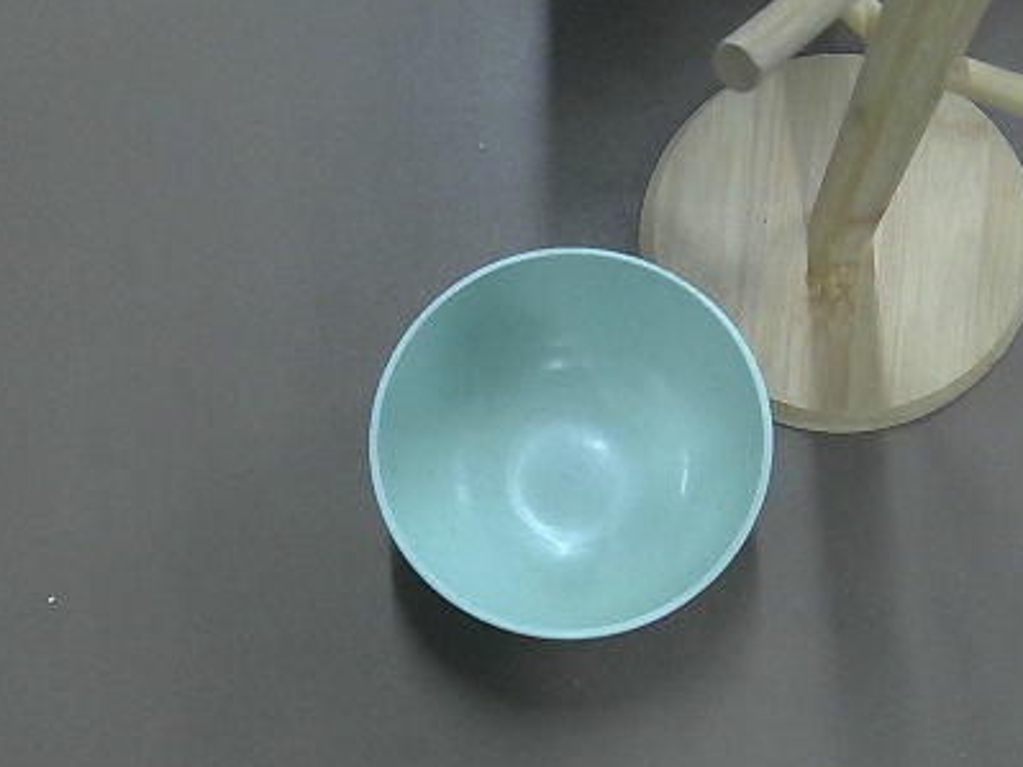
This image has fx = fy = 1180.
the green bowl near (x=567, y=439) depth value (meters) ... 0.441
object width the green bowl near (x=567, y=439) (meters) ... 0.133
